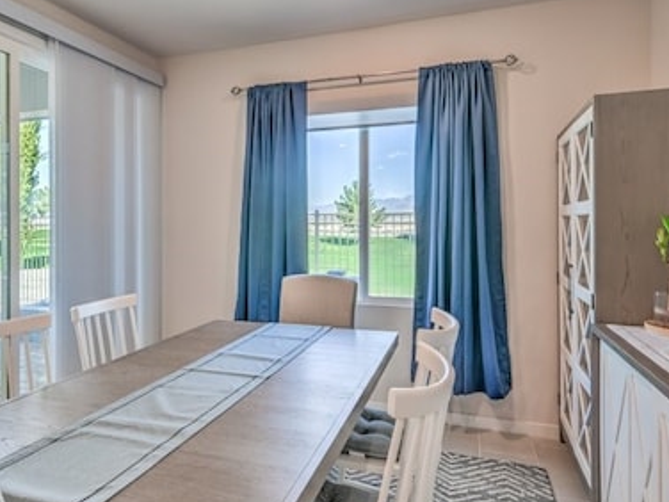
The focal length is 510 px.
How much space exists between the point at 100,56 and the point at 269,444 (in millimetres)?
2824

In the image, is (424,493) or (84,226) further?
(84,226)

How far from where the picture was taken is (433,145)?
3172 millimetres

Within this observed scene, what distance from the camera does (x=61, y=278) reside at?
286 centimetres

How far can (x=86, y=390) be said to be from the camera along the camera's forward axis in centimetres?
156

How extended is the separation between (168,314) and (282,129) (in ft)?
5.51

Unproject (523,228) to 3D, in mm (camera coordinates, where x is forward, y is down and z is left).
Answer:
(3176, -143, -1117)

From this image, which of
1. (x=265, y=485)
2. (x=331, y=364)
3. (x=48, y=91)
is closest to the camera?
(x=265, y=485)

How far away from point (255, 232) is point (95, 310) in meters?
1.50

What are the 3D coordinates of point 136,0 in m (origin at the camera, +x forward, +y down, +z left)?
(2.77, -1.46, 1.16)

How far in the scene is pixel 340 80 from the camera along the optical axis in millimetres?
3364

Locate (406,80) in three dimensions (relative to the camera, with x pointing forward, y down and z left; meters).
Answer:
(3.27, -1.10, -0.45)

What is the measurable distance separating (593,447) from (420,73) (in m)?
2.18

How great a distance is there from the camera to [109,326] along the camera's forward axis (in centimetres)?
219

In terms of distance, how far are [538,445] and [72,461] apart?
2710mm

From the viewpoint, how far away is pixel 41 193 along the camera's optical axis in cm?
282

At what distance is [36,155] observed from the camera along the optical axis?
9.15ft

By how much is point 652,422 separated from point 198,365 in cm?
143

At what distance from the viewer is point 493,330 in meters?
3.12

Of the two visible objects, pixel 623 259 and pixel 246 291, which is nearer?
pixel 623 259

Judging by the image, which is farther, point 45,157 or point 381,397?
point 381,397

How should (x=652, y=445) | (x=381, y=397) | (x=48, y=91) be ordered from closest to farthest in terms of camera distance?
(x=652, y=445) < (x=48, y=91) < (x=381, y=397)

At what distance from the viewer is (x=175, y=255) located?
151 inches
